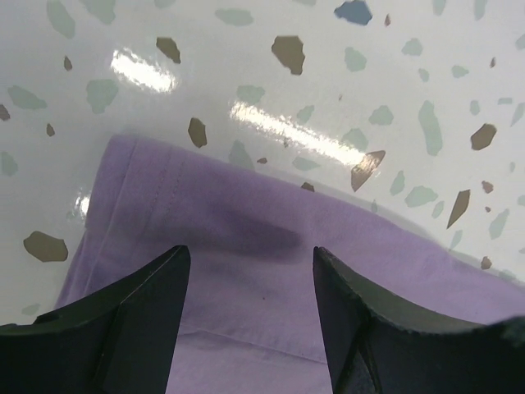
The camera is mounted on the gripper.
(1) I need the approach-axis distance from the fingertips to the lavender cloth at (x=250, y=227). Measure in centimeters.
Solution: 1.9 cm more.
